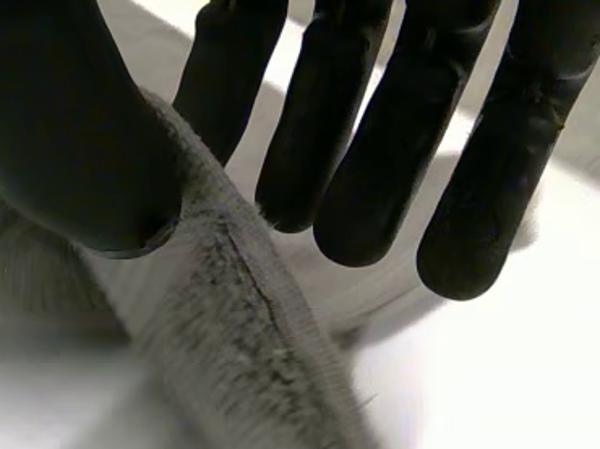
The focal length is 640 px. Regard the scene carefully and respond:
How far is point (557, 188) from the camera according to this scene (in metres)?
0.55

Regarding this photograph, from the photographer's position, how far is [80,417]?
0.19 m

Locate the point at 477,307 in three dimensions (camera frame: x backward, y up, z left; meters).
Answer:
(-0.336, -0.043, -0.092)

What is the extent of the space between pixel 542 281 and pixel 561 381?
0.313ft

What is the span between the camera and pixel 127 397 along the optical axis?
202mm

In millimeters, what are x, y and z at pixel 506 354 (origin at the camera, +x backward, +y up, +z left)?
(-310, -63, -99)

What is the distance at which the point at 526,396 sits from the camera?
288 mm

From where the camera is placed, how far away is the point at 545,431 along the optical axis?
0.27 metres

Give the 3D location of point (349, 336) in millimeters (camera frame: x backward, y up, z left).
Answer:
(-274, -48, -21)

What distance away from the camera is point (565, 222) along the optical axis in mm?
490

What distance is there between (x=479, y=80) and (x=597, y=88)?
0.340 ft

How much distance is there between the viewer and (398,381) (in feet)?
0.86

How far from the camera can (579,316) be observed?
1.218 feet

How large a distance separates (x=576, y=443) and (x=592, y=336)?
0.325ft

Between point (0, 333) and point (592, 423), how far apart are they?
25.3 cm

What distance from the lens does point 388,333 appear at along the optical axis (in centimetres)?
28.6
